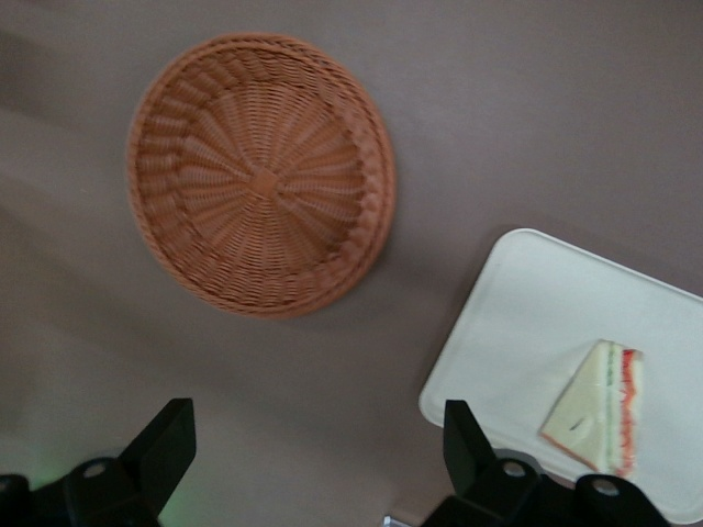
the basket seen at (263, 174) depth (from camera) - 480mm
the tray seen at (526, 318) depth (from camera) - 495mm
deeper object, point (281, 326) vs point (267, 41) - point (281, 326)
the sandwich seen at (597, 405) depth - 467mm
